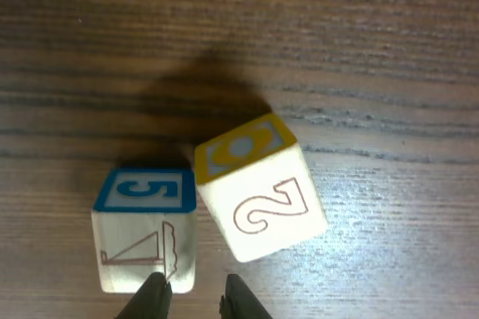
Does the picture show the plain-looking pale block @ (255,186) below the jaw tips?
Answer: No.
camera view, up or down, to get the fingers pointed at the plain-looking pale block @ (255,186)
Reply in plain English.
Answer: Up, in its own frame.
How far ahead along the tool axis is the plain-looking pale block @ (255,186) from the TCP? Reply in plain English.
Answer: I'd say 7 mm.
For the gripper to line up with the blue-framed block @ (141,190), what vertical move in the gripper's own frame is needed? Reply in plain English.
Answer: Target offset 22 mm up.
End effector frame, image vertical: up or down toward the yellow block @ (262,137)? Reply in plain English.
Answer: Up, toward the yellow block @ (262,137).
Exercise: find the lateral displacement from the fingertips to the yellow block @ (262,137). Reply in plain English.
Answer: Estimate: 21 mm to the right.
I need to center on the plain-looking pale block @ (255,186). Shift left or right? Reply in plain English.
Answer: For the plain-looking pale block @ (255,186), it's right.
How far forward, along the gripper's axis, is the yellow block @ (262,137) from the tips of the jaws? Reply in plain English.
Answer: The yellow block @ (262,137) is 21 mm ahead.
